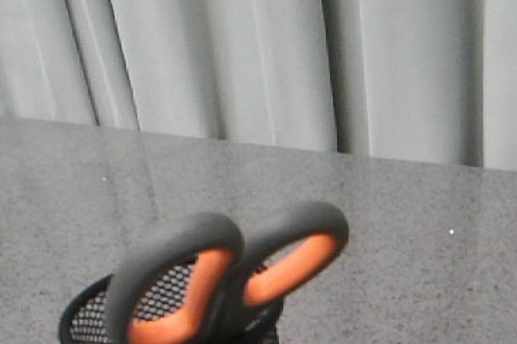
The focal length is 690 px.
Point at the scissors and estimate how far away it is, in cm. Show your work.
Position in the image: (231, 288)
Edges: (115, 343), (308, 201)
Size in pixels = sqrt((308 - 115)^2 + (343 - 201)^2) = 240 px
True size: about 7.5 cm
Depth = focal length * true size / size in pixels = 690 * 7.5 / 240 = 21.6 cm
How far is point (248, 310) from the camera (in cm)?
23.2
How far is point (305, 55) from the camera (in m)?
0.69
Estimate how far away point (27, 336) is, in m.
0.44
